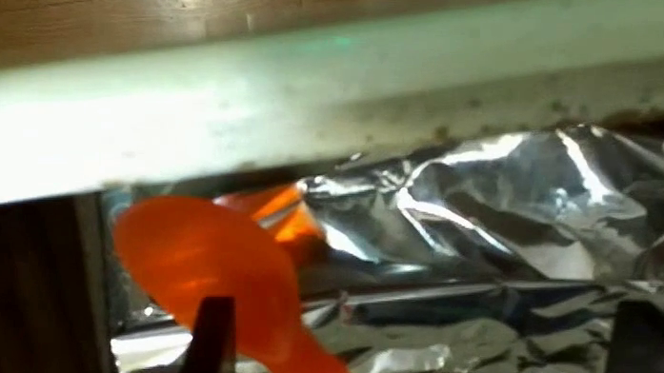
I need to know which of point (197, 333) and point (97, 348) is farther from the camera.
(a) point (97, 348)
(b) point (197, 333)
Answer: (a)
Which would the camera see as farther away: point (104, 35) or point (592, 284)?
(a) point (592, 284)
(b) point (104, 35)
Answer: (b)
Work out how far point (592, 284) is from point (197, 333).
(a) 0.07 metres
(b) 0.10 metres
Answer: (b)
